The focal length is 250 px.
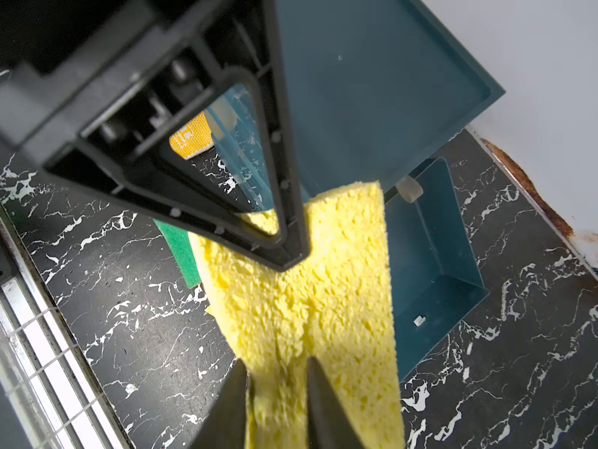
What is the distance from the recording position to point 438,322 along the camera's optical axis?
0.36 m

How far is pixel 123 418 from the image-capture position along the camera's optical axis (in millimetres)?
317

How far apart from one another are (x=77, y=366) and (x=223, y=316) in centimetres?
39.8

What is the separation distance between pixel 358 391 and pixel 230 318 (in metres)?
0.06

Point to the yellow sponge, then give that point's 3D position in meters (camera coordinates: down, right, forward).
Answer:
(317, 304), at (0.030, 0.007, 0.101)

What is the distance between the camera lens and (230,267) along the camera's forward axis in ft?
0.28

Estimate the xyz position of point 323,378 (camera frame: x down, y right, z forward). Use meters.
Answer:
(0.045, 0.007, 0.079)

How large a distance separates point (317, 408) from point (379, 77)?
0.22m

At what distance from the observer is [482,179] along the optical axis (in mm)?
470

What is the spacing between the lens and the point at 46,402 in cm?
30.6

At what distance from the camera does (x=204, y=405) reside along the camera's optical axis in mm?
69

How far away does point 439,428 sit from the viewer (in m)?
0.38

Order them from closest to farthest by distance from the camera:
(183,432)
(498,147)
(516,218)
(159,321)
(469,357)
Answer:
1. (183,432)
2. (159,321)
3. (469,357)
4. (516,218)
5. (498,147)

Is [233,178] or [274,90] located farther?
[233,178]

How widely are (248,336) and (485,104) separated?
242 mm

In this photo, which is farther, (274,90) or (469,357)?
(469,357)

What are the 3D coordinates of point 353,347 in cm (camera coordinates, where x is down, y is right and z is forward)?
(4.7, 2.2, 10.5)

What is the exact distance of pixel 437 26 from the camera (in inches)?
8.72
